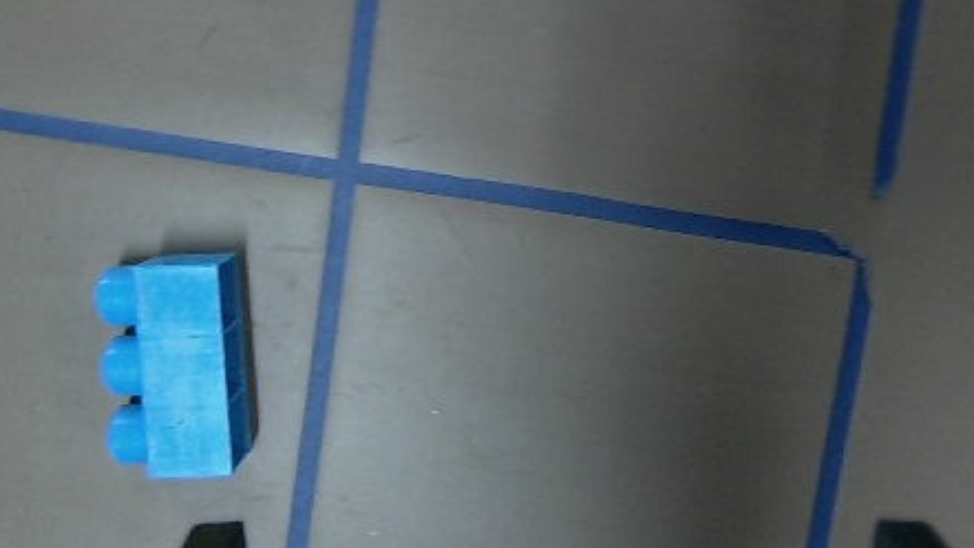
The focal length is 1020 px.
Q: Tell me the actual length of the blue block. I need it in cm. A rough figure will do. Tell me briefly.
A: The longest measurement of the blue block is around 10 cm.
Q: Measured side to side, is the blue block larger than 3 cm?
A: Yep
